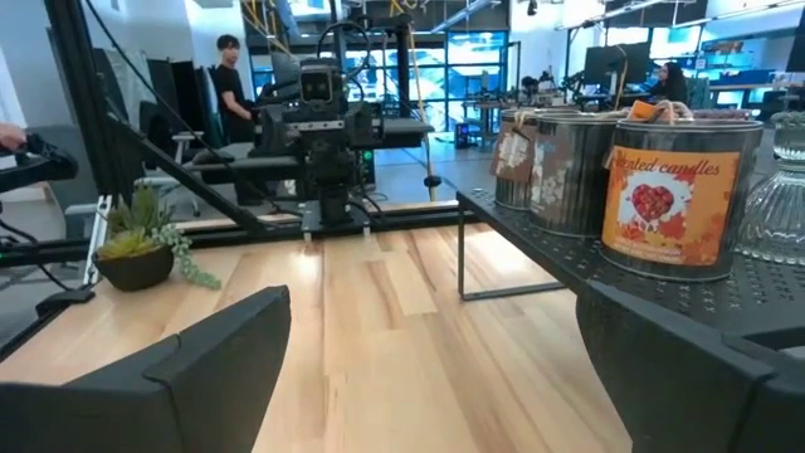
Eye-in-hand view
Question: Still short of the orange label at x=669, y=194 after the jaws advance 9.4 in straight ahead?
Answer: No.

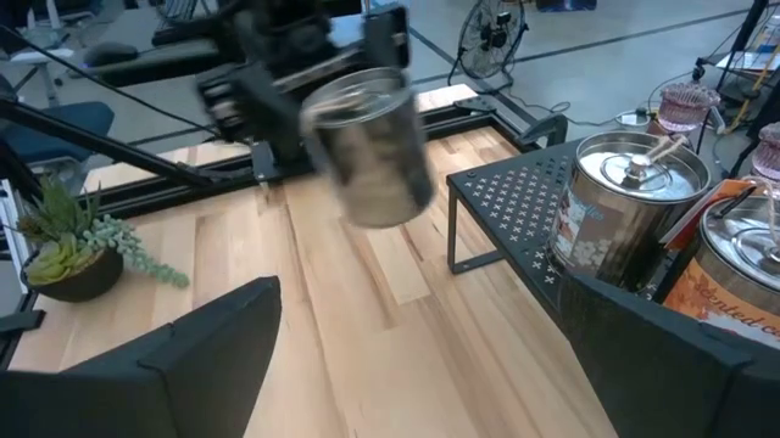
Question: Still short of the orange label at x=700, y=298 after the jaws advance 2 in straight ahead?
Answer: Yes.

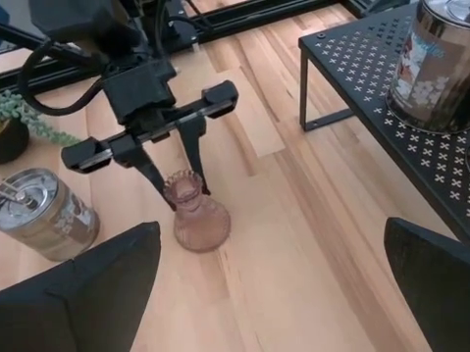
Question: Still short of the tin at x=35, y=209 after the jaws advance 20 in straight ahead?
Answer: No.

